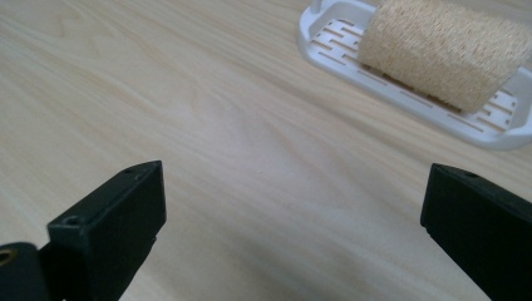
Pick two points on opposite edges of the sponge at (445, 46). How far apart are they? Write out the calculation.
Physical span: about 7.6 cm
Opposite edges: (375, 15), (511, 76)
Span in pixels = sqrt((511 - 375)^2 + (76 - 15)^2) = 149 px
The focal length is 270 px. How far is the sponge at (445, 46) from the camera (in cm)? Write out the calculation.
Distance from the camera = focal length * physical span / span in pixels = 270 * 7.6 / 149 = 13.8 cm
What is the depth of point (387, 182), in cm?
15.0
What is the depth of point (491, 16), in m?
0.142
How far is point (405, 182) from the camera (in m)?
0.150
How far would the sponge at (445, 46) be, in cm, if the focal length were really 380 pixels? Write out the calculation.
Distance from the camera = focal length * physical span / span in pixels = 380 * 7.6 / 149 = 19.4 cm
